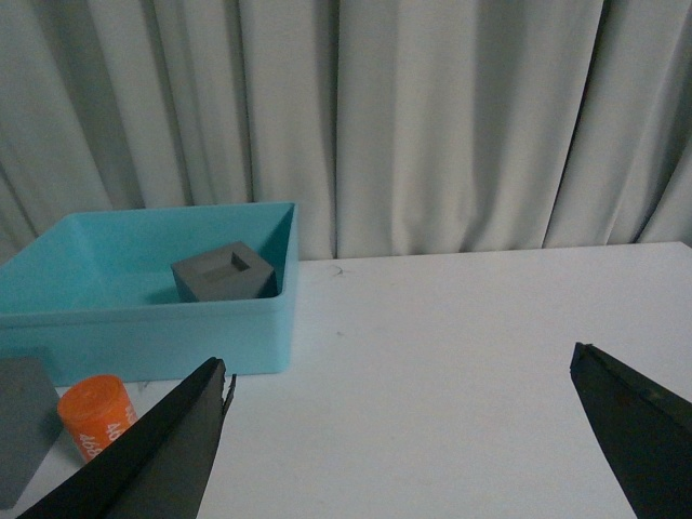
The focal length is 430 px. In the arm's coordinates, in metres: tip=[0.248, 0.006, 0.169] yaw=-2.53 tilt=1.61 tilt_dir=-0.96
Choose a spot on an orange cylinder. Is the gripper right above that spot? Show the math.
Orange cylinder: at (94, 410)
Going straight down, the gripper lands: below the picture
Gap right in the picture ~ -0.204 m
Gap up in the picture ~ 0.154 m
Picture right, in the arm's axes = (cos(yaw), sin(yaw)) = (cos(-2.53), sin(-2.53)) = (-0.819, -0.574)
Picture up, in the arm's axes = (-sin(yaw), cos(yaw)) = (0.574, -0.819)
Move = gap right * picture right + gap up * picture up = -0.204 * (-0.819, -0.574) + 0.154 * (0.574, -0.819) = (0.255, -0.009) m
Target = tip + move = (0.248, 0.006) + (0.255, -0.009) = (0.503, -0.003) m
Distance to move = sqrt(0.255**2 + (-0.009)**2) = 0.255 m
Lined up (within 0.02 m)? 0.255 >= 0.02, so no
